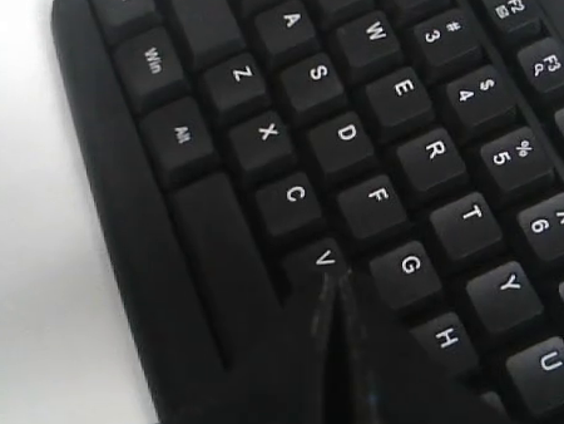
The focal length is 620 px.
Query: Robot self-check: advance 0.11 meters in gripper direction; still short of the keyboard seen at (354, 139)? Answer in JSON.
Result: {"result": false}
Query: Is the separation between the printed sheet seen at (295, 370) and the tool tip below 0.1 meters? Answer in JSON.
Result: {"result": null}
